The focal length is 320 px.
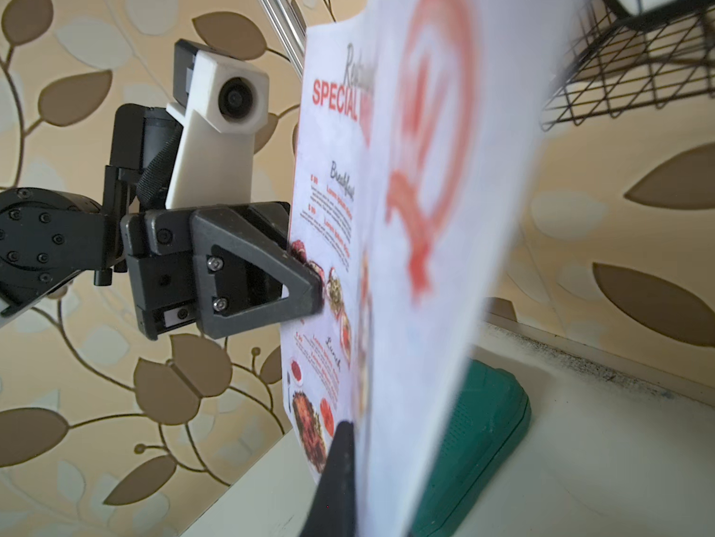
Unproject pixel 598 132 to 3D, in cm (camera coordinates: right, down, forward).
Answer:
(21.5, -11.3, 28.2)

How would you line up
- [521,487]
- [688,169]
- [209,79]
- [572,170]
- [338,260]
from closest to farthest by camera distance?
[338,260] < [209,79] < [688,169] < [572,170] < [521,487]

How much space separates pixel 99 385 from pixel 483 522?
581 millimetres

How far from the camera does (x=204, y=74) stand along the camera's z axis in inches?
6.18

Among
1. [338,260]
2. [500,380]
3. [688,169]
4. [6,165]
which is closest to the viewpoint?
[338,260]

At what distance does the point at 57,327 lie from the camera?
0.480 m

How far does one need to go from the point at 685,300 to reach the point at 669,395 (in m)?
0.098

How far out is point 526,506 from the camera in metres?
0.328

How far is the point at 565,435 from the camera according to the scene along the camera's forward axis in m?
0.359

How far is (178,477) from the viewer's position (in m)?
0.587

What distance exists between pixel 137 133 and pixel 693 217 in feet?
1.426

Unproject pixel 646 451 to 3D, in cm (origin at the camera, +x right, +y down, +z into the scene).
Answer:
(27.4, 16.1, 31.2)

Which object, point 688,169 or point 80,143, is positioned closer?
point 688,169

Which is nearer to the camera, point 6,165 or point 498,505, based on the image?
point 498,505

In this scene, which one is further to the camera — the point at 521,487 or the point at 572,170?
the point at 521,487

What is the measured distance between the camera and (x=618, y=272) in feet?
1.128

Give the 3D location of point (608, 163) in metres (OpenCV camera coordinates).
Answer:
(0.229, -0.089, 0.290)

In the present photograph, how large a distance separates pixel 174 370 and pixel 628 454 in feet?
2.075

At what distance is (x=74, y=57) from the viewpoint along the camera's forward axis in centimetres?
44.0

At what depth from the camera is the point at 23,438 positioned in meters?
0.480

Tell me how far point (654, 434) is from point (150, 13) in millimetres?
815

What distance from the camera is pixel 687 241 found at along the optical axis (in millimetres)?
278

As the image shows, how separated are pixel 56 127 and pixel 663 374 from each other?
33.02 inches
